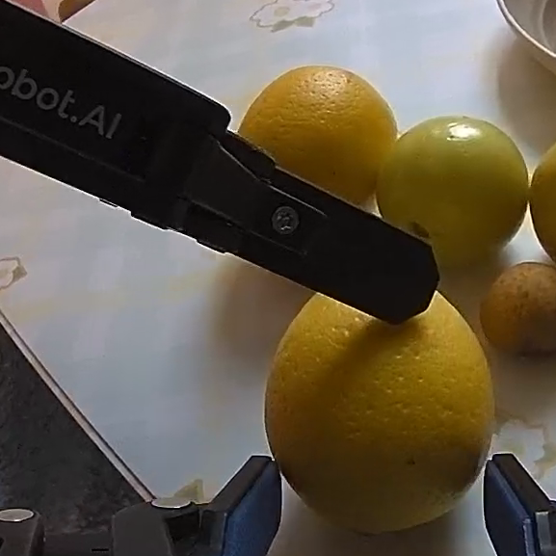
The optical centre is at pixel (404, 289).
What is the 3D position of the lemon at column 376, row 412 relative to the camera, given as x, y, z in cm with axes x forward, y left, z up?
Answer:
(13.0, 0.1, -2.0)
